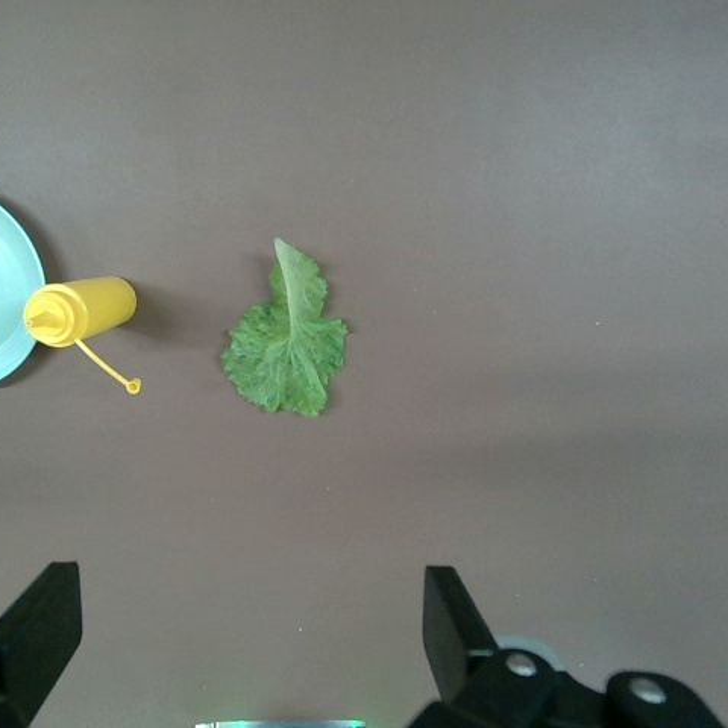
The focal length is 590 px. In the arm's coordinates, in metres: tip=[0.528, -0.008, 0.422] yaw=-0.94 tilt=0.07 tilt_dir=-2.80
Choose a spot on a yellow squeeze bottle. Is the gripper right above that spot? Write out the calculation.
Yellow squeeze bottle: at (65, 314)
Going straight down, the gripper lands at: (289, 352)
Gap right in the picture ≈ -0.159 m
Gap up in the picture ≈ 0.050 m
Picture right, in the arm's axes = (cos(yaw), sin(yaw)) = (cos(-0.94), sin(-0.94)) = (0.590, -0.808)
Picture up, in the arm's axes = (-sin(yaw), cos(yaw)) = (0.808, 0.590)
Move = gap right × picture right + gap up × picture up = -0.159 × (0.590, -0.808) + 0.050 × (0.808, 0.590) = (-0.053, 0.158) m
Goal = tip + move = (0.528, -0.008) + (-0.053, 0.158) = (0.475, 0.150) m
Distance to move = √((-0.053)² + 0.158²) = 0.167 m
Lined up (within 0.02 m)? 0.167 ≥ 0.02, so no
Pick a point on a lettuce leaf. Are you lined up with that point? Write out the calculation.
Lettuce leaf: at (281, 360)
Going straight down, the gripper lands at: (289, 352)
Gap right in the picture ≈ -0.007 m
Gap up in the picture ≈ -0.008 m
Picture right, in the arm's axes = (cos(yaw), sin(yaw)) = (cos(-0.94), sin(-0.94)) = (0.590, -0.808)
Picture up, in the arm's axes = (-sin(yaw), cos(yaw)) = (0.808, 0.590)
Move = gap right × picture right + gap up × picture up = -0.007 × (0.590, -0.808) + (-0.008) × (0.808, 0.590) = (-0.011, 0.001) m
Goal = tip + move = (0.528, -0.008) + (-0.011, 0.001) = (0.517, -0.007) m
Distance to move = √((-0.011)² + 0.001²) = 0.011 m
Lined up (within 0.02 m)? 0.011 < 0.02, so yes
